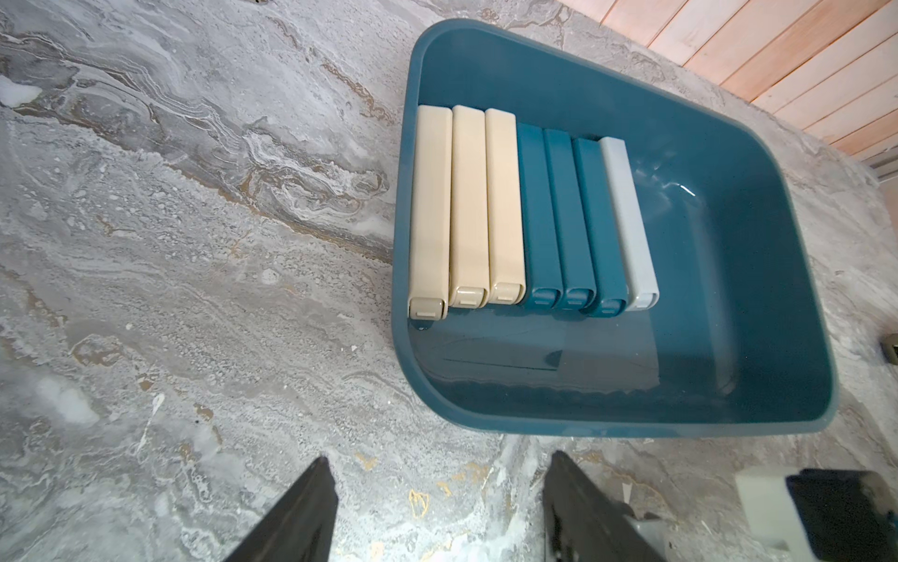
Counting only the direction the gripper points, the beige bar at (428, 244) is ahead of the jaw tips by 13 centimetres.
Judging by the wrist camera, the tool tip reaches alignment with the beige bar at (428, 244) by moving up.
